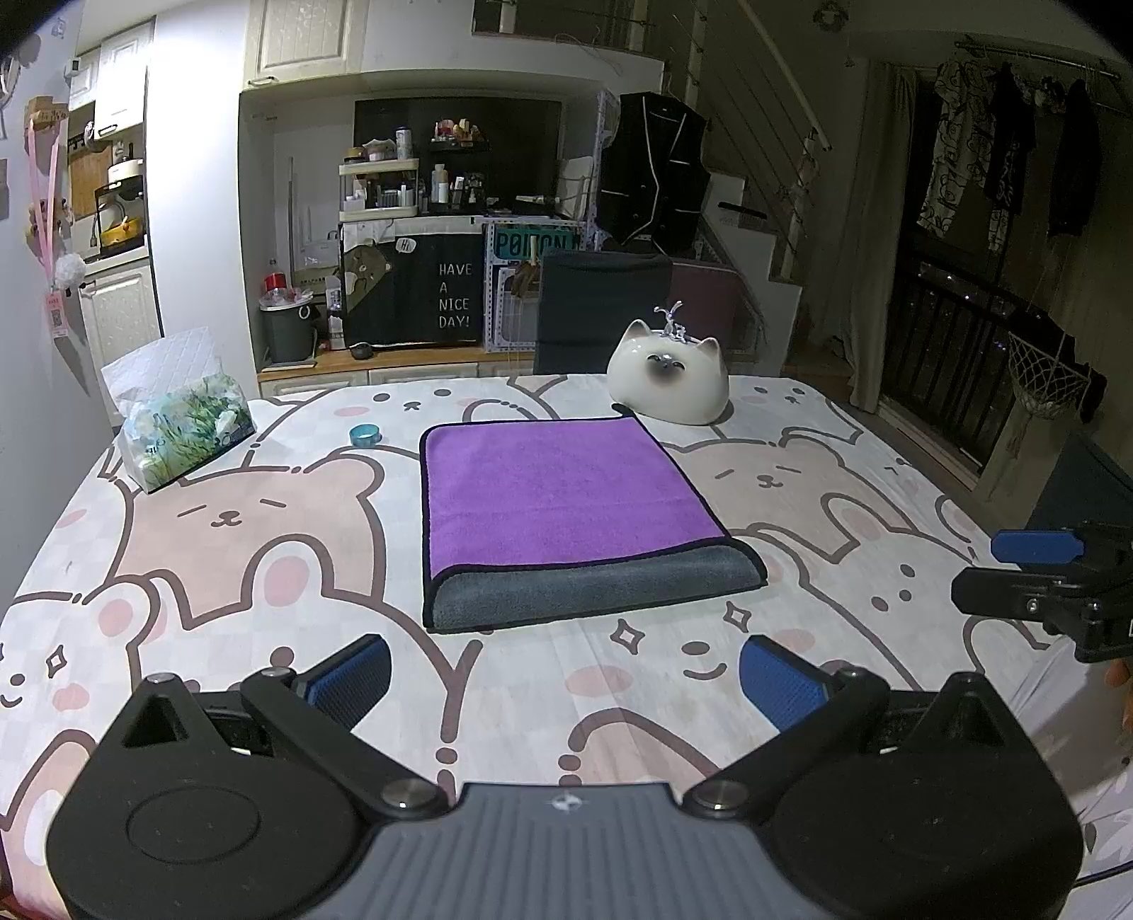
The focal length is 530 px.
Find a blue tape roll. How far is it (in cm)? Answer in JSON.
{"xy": [363, 436], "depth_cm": 61.1}
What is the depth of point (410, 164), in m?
1.719
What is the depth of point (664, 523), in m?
0.526
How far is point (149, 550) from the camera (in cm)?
41.7
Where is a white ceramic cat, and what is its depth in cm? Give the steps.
Location: (666, 375)
Endpoints: (622, 338), (728, 394)
Apparent span = √((728 − 622)² + (394 − 338)²) = 120 px
Real span ≈ 16.8 cm
Distance = focal length × real span ÷ apparent span = 530 × 16.8 ÷ 120 = 74.2 cm
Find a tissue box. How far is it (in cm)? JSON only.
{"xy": [183, 410], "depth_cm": 51.2}
